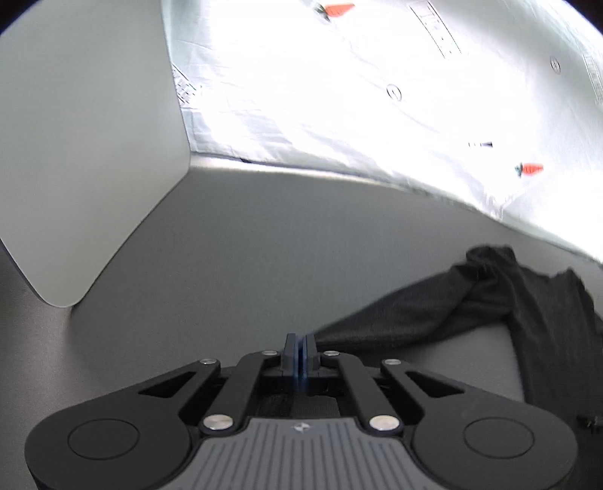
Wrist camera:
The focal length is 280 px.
1. Order pixel (413, 296) and pixel (251, 429) by distance to the camera: which is closest? Use a full sentence.
Between pixel (413, 296) and pixel (251, 429), the lens is nearest to pixel (251, 429).
2. How far from the camera would you say pixel (160, 345) is in inches? Use a full sentence.
The camera sees pixel (160, 345) at a depth of 9.7 in.
3. Measured from the camera, is pixel (355, 322) farther than pixel (240, 207)? (Y/N)
N
4. Please tell me the depth of pixel (232, 353) as seen from the camera. I need it in inches. Use a full sentence.
In this image, the depth of pixel (232, 353) is roughly 10.0 in.
